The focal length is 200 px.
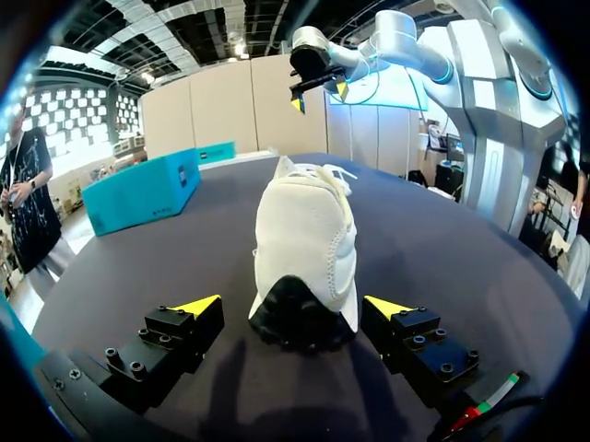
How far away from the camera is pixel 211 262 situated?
0.782 feet

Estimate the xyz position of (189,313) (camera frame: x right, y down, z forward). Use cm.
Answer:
(-4.6, 3.9, 7.0)

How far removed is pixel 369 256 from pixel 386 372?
148 mm

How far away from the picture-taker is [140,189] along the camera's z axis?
1.109ft

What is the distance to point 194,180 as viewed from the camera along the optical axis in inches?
23.28

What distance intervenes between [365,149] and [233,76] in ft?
6.276

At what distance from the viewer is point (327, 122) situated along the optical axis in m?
2.042

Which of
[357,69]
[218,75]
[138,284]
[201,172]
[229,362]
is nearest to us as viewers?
[229,362]

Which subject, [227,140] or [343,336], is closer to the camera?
[343,336]

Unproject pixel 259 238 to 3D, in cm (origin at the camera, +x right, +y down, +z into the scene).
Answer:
(-1.8, 0.7, 10.3)

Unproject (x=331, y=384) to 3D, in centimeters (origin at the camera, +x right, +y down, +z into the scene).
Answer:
(2.6, 11.2, 10.1)

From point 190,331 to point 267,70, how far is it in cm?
245.4

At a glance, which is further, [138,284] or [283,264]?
[138,284]

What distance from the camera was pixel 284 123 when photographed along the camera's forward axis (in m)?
2.014

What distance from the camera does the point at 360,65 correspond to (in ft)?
1.486

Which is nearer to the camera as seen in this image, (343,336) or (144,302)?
(343,336)

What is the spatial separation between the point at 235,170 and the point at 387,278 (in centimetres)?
76.6

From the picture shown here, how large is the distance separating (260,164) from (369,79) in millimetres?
1595

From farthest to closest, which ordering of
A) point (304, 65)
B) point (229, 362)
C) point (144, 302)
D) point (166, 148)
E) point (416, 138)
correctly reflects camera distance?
point (416, 138) > point (166, 148) > point (304, 65) > point (144, 302) > point (229, 362)

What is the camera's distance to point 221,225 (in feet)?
1.102

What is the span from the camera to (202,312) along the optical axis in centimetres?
7.8

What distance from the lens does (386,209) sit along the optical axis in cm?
34.5

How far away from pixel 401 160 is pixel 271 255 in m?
2.997
